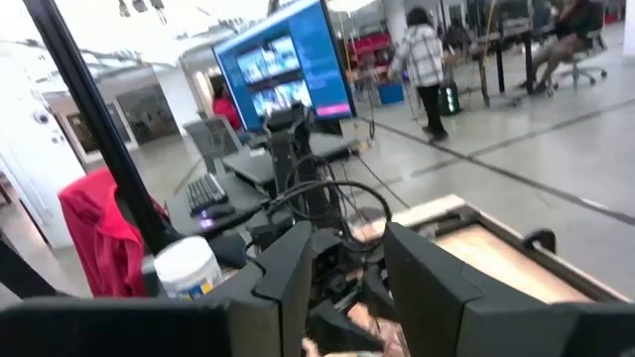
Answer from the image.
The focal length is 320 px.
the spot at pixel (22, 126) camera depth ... 3.4 m.
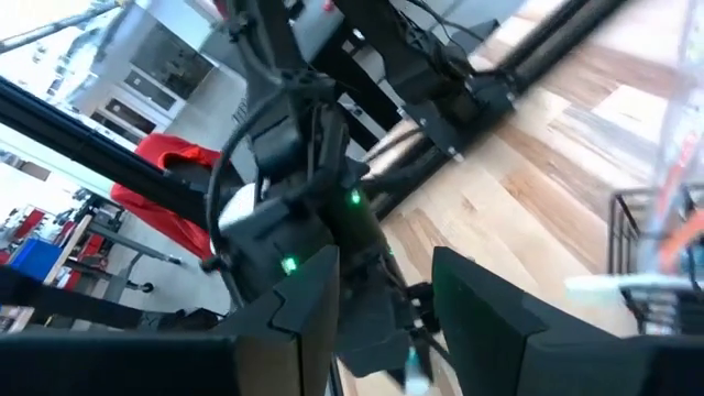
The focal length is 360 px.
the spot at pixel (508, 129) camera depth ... 0.5 m.
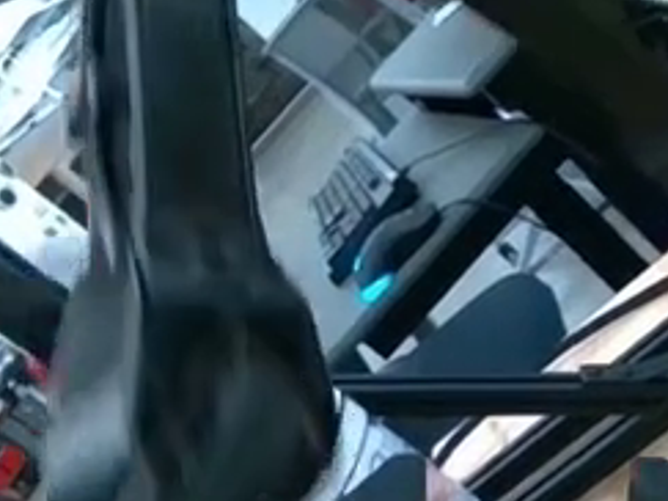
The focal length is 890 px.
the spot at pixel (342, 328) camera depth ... 1.0 m.
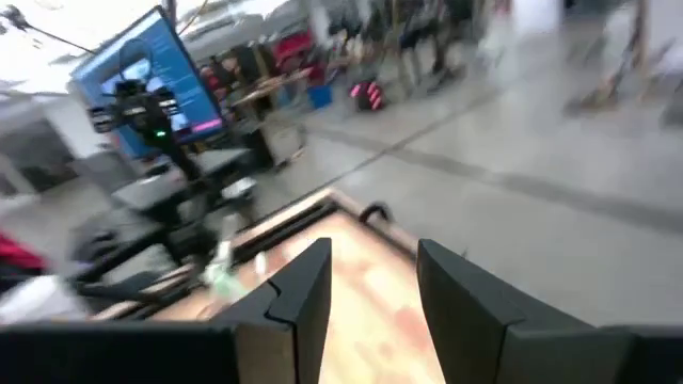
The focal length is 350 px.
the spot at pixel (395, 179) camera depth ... 3.3 m.
